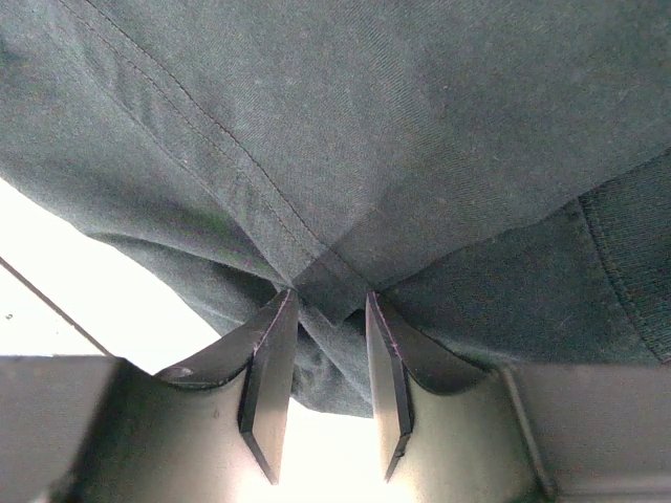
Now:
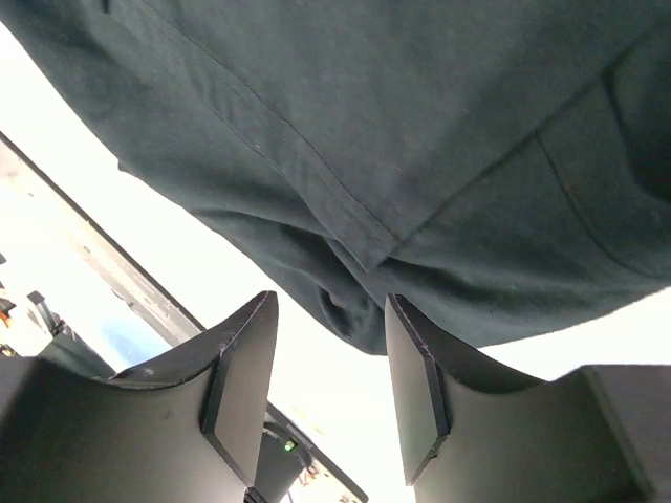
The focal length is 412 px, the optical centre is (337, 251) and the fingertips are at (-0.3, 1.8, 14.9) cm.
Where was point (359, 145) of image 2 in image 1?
[329, 175]
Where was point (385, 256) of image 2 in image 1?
[356, 308]
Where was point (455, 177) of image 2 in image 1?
[458, 231]
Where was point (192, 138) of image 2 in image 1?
[89, 138]
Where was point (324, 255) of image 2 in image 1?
[271, 302]
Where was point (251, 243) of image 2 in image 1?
[172, 282]
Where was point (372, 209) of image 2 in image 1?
[343, 254]
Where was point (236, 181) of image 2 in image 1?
[152, 201]
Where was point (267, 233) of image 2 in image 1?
[195, 271]
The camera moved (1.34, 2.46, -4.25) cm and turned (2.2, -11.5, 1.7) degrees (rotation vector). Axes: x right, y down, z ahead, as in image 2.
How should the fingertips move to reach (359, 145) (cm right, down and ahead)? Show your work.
Same point in image 1: (329, 175)
Lens distortion: small
Corrected for the turn = (329, 175) rotated by (-2.2, 11.5, -1.7) degrees = (410, 189)
Shift in x = 410 − 359 = 51 px
Pixels from centre = 410 − 337 = 73 px
Depth = (focal length × move right − pixels from centre × move ahead) ÷ shift = (412 × 1.34 − 73 × (-4.25)) ÷ 51 = (552.08 − (-310.25)) ÷ 51 = 862.33 ÷ 51 = 16.9 cm
Right of the camera = (x − centre x) × depth ÷ focal length = (359 − 337) × 16.9 ÷ 412 = 0.9 cm
Down from the camera = (y − centre y) × depth ÷ focal length = (145 − 251) × 16.9 ÷ 412 = -4.3 cm
Offset = (right, down, depth) − fingertips = (0.9, -4.3, 16.9) − (-0.3, 1.8, 14.9) = (1.2, -6.1, 2.0) cm
Between the fingers? no
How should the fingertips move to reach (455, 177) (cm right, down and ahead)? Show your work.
Same point in image 1: (458, 231)
Lens distortion: small
Corrected for the turn = (458, 231) rotated by (-2.2, 11.5, -1.7) degrees = (554, 241)
Shift in x = 554 − 455 = 99 px
Pixels from centre = 554 − 337 = 217 px
Depth = (focal length × move right − pixels from centre × move ahead) ÷ shift = (412 × 1.34 − 217 × (-4.25)) ÷ 99 = (552.08 − (-922.25)) ÷ 99 = 1474.33 ÷ 99 = 14.9 cm
Right of the camera = (x − centre x) × depth ÷ focal length = (455 − 337) × 14.9 ÷ 412 = 4.3 cm
Down from the camera = (y − centre y) × depth ÷ focal length = (177 − 251) × 14.9 ÷ 412 = -2.7 cm
Offset = (right, down, depth) − fingertips = (4.3, -2.7, 14.9) − (-0.3, 1.8, 14.9) = (4.6, -4.5, 0.0) cm
Between the fingers? no
